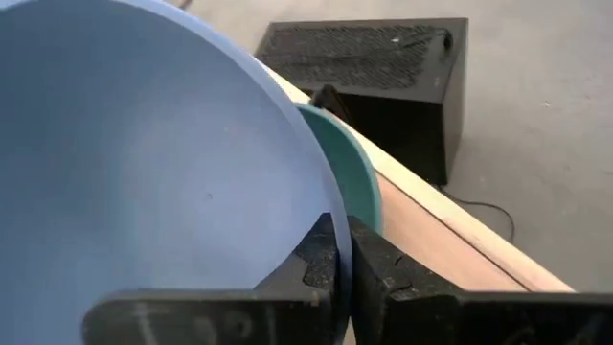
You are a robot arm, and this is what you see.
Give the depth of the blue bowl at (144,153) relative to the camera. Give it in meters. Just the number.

0.128

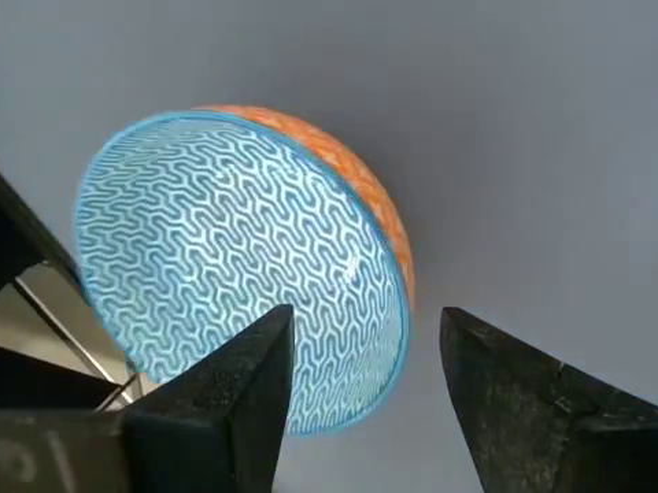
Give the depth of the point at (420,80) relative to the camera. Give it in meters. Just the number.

0.165

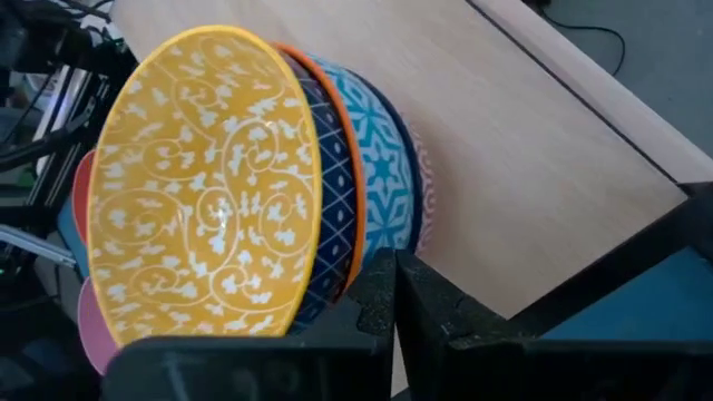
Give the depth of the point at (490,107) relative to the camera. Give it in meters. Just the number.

0.175

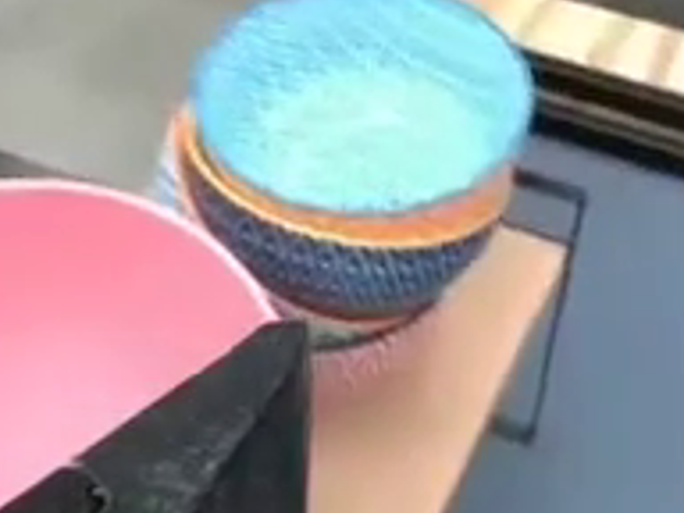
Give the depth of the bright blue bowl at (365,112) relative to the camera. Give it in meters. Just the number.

0.428

